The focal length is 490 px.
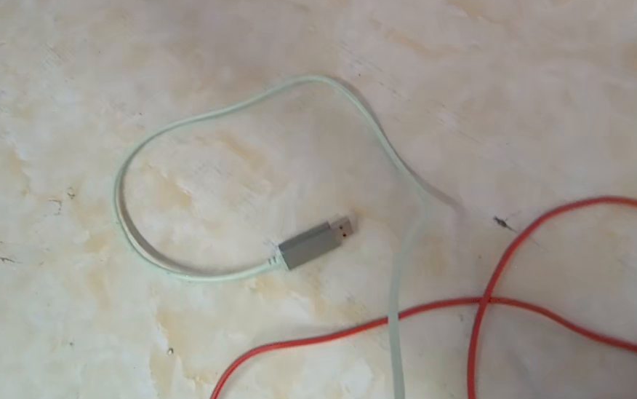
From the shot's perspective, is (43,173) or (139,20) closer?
(43,173)

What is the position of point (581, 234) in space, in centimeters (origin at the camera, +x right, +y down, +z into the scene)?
(14.8, 1.7, 28.2)

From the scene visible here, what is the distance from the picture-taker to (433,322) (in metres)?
0.277

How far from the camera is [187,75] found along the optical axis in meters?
0.387

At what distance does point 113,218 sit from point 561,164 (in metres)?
0.296

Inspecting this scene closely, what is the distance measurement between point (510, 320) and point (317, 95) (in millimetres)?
189

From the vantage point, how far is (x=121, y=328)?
306mm

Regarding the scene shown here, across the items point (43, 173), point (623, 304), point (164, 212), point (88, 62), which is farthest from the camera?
point (88, 62)

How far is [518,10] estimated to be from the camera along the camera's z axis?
1.176 ft

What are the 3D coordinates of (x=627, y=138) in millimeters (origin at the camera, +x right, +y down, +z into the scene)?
(189, -36, 301)

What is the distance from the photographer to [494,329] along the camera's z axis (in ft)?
0.886

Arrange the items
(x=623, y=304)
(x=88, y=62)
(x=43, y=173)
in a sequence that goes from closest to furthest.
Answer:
(x=623, y=304) < (x=43, y=173) < (x=88, y=62)

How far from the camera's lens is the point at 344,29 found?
0.379 m

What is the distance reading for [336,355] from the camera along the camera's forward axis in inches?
10.95

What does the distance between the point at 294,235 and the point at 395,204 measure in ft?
0.219

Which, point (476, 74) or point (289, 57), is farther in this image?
point (289, 57)

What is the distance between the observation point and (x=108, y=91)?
394 mm

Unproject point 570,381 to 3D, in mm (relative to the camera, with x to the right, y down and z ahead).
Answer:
(125, 83, 254)

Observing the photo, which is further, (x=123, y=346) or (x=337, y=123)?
(x=337, y=123)

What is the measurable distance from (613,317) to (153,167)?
0.298 m

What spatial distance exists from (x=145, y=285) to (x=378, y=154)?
0.170 metres

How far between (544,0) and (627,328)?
0.733 feet

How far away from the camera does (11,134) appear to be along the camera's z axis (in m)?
0.392
